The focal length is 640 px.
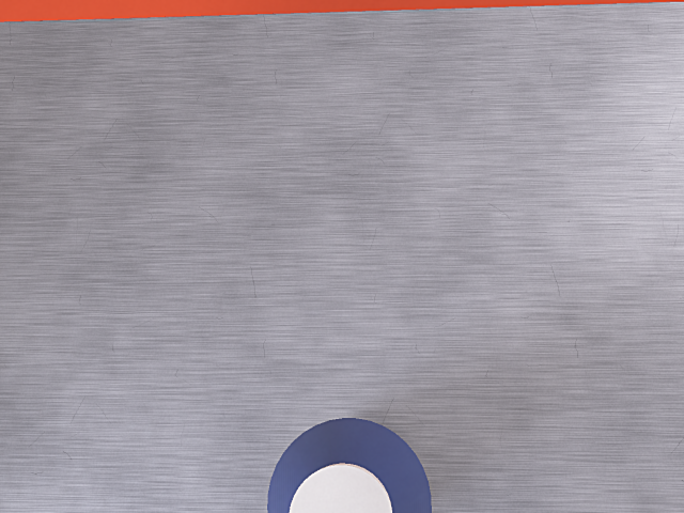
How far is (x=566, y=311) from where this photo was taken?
360mm

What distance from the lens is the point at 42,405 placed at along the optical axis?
362 millimetres

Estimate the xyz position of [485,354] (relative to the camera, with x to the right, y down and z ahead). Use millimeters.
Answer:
(80, 55, 356)

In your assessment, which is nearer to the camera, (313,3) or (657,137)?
(657,137)

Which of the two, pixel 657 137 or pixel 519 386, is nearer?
pixel 519 386

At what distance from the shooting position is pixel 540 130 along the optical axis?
15.38 inches

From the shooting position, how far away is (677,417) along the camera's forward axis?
1.119 ft

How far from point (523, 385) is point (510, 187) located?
117 millimetres

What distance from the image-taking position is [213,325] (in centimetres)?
36.9

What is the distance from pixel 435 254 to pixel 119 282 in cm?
18.8

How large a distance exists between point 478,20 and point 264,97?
0.485 ft

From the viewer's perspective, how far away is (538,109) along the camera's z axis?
394mm

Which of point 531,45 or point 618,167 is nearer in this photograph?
point 618,167

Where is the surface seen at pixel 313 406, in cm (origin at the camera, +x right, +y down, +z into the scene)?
(-1.6, 8.3, 35.3)

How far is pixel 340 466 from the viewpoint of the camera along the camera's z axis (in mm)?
186

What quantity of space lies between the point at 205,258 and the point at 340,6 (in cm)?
87.9

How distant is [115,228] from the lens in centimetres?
38.9

